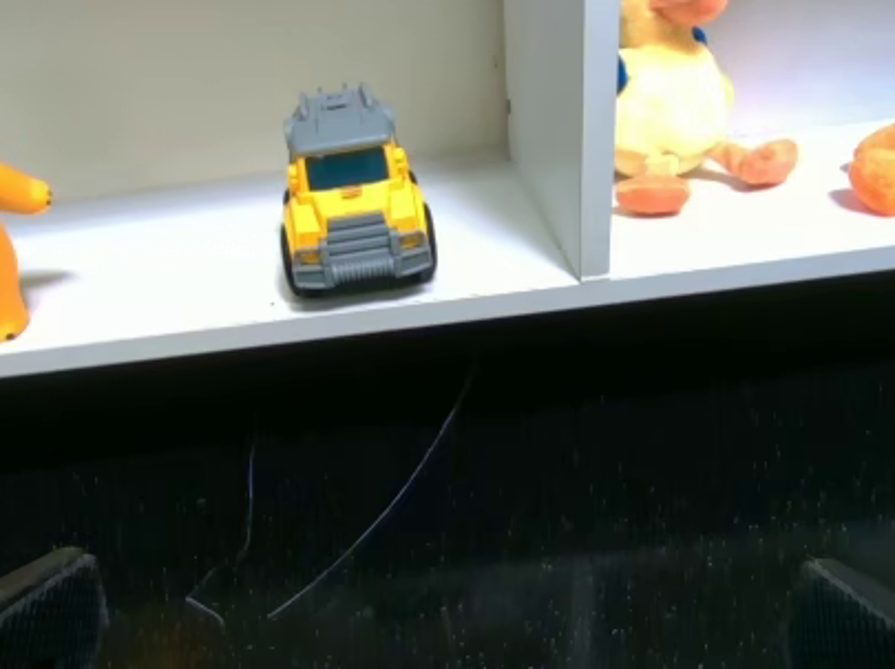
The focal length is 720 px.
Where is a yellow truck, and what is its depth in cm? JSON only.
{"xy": [359, 228], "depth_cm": 27.8}
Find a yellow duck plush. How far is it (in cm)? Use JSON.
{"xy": [677, 93], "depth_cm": 32.5}
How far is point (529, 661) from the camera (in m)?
0.26
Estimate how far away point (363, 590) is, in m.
0.30
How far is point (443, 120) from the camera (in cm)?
44.0
